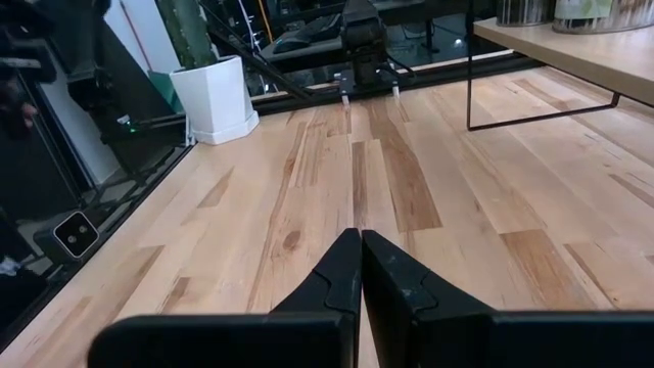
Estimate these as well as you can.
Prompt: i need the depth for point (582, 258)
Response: 25.7cm

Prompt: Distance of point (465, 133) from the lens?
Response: 48.0cm

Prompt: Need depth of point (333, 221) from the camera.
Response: 36.1cm

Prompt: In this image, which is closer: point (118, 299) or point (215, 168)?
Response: point (118, 299)

